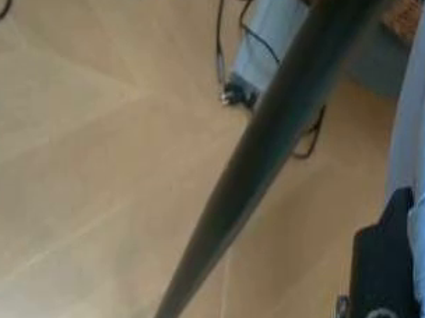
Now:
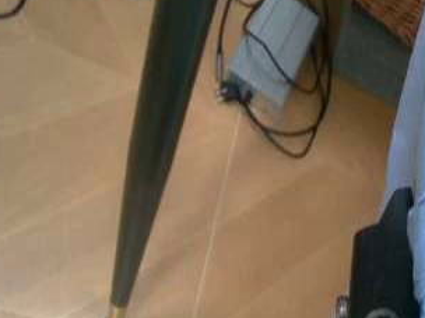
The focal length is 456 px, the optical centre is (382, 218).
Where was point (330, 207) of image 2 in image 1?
[336, 206]
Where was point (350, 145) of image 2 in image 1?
[349, 143]
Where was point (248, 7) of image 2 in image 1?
[242, 1]
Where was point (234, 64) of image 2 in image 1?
[236, 66]
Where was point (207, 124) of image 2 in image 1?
[214, 130]
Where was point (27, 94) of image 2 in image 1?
[27, 109]
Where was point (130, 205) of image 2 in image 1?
[199, 252]
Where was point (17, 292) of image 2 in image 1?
out of view
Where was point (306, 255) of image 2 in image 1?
[318, 257]
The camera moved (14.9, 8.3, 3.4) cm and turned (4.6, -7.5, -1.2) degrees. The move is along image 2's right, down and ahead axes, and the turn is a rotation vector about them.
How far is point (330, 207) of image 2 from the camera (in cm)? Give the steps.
Same point in image 1: (336, 206)
Lens distortion: small
With the camera's turn undone = (336, 206) rotated by (-4.6, 7.5, 1.2) degrees = (396, 242)
Disparity in x = 396 − 330 = 66 px
Pixels from centre = 396 − 382 = 14 px
Depth = (focal length × move right − pixels from centre × move ahead) / disparity = (456 × 14.9 − 14 × 3.4) / 66 = (6794.4 − 47.6) / 66 = 6746.8 / 66 = 102.2 cm
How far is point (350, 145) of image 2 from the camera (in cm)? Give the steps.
Same point in image 1: (349, 143)
Lens distortion: small, but non-square pixels can throw off triangulation
Depth by eye ≈ 111.4 cm
